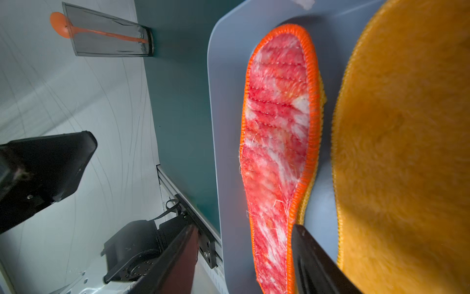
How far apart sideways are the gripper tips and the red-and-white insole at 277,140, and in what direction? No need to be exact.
Right: 3 cm.
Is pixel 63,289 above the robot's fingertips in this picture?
No.
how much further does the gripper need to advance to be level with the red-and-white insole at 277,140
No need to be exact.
5 cm.
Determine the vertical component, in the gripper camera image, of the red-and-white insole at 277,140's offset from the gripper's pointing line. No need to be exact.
Up: 4 cm.
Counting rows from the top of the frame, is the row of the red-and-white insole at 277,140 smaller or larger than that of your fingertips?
Smaller.
